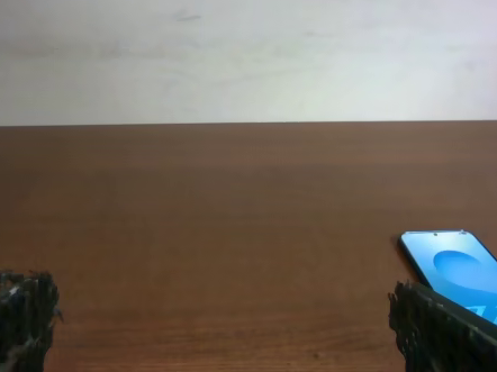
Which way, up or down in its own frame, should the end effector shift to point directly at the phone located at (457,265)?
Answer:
down
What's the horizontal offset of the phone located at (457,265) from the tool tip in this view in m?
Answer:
0.203 m to the right
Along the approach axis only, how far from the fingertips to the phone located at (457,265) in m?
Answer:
about 0.184 m
